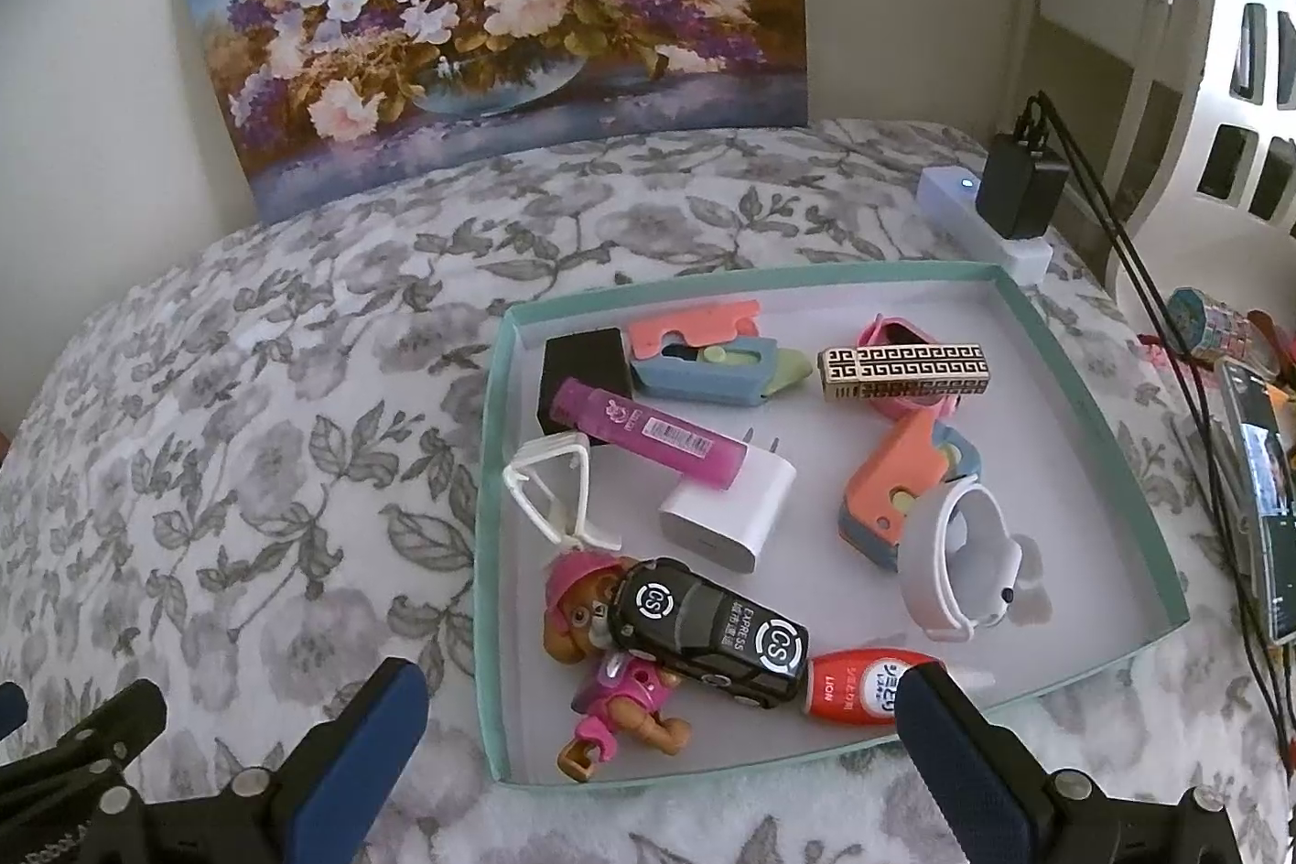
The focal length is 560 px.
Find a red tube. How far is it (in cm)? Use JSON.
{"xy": [867, 686], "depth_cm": 17.5}
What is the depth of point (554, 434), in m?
0.235
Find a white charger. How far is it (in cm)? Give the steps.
Position in the image: (725, 508)
Edges: (700, 553), (751, 445)
Span in the image = sqrt((751 - 700)^2 + (553 - 445)^2) = 119 px
Real span: about 4.6 cm
Distance from the camera = focal length * real span / span in the image = 560 * 4.6 / 119 = 21.6 cm
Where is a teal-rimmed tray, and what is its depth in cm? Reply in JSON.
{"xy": [1096, 421], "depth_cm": 21.6}
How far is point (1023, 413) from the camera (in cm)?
24.6
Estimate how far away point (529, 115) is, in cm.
42.1
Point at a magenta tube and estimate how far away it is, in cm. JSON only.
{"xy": [656, 435], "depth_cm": 21.1}
